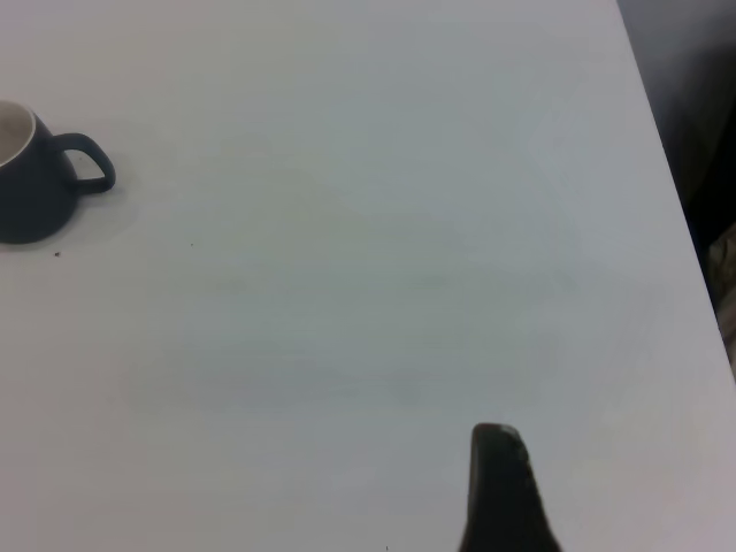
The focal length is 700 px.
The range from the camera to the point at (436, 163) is 0.617 m.
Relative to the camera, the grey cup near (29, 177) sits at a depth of 0.532 m.
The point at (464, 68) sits 0.680 m from the camera.
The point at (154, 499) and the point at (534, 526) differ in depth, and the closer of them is the point at (534, 526).
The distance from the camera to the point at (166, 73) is 0.685 m.
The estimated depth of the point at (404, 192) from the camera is 0.600 m.
